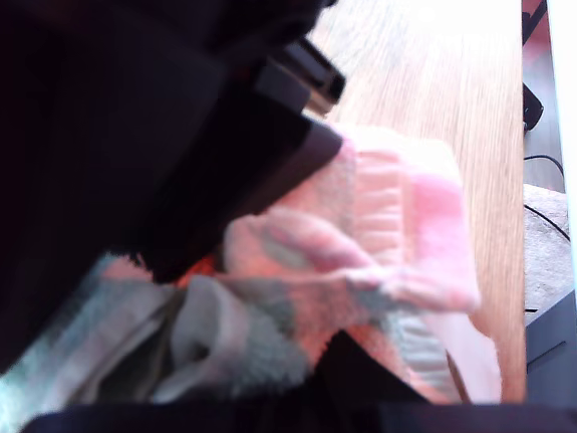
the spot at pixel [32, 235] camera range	6.5 cm.
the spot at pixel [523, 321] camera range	14.9 cm.
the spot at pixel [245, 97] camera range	10.2 cm.
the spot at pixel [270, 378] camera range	8.5 cm.
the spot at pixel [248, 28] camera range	7.5 cm.
